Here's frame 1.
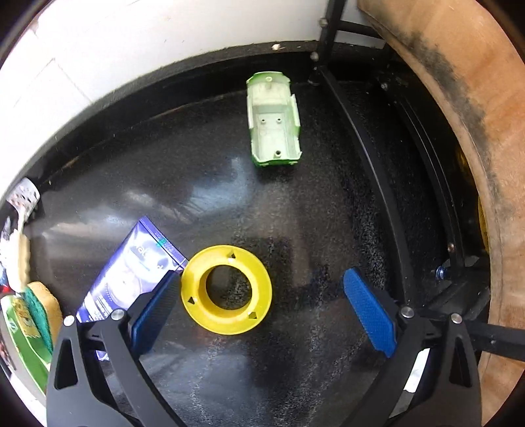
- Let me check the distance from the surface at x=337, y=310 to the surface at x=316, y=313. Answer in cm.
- about 1.6 cm
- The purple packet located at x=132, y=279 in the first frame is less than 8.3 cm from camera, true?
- no
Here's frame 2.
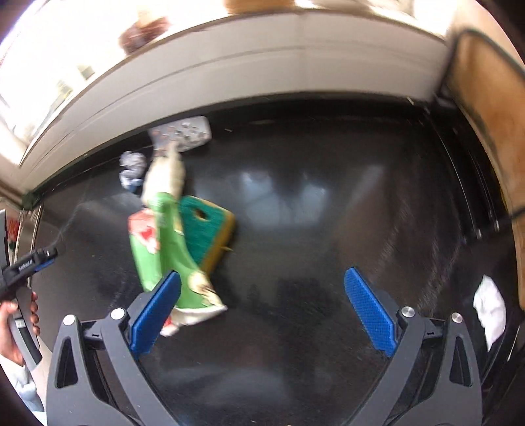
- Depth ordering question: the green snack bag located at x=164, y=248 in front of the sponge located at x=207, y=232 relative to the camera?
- yes
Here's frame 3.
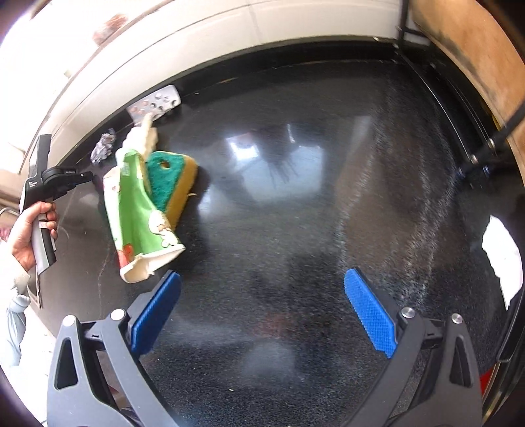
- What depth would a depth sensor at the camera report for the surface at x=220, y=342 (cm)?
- about 17.1 cm
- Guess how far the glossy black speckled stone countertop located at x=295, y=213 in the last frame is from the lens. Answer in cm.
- about 18.5 cm
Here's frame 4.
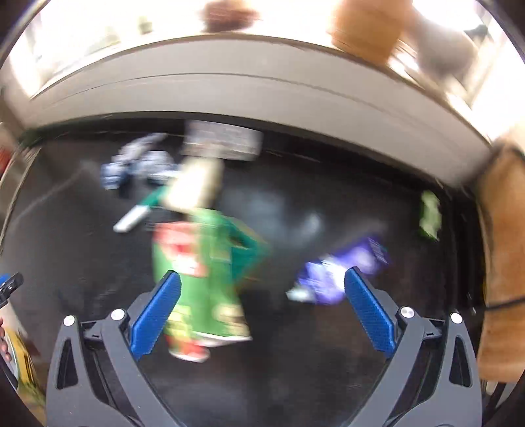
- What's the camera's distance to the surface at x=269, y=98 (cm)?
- about 24.4 cm
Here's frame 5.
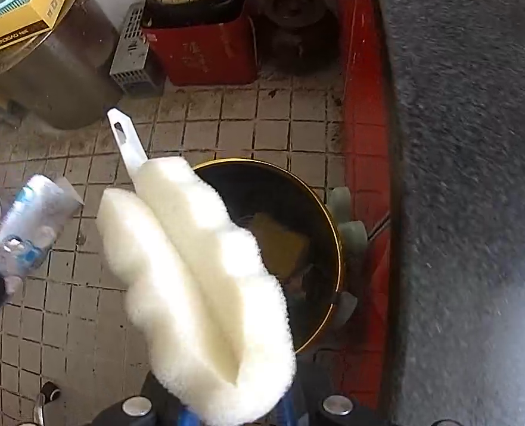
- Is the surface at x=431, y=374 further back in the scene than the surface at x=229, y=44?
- no
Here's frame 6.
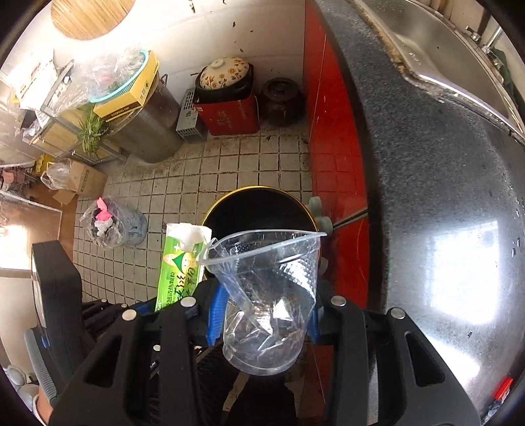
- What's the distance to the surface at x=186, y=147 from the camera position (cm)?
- about 100.2 cm
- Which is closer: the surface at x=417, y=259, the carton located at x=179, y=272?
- the surface at x=417, y=259
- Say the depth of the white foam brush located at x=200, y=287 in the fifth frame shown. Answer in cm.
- about 8.6 cm
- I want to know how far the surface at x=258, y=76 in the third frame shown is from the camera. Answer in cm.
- about 25.4 cm
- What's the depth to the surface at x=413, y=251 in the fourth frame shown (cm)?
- about 25.0 cm
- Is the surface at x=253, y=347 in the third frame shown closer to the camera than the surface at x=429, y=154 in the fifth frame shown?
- no
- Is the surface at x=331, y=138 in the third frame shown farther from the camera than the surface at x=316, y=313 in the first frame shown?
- yes
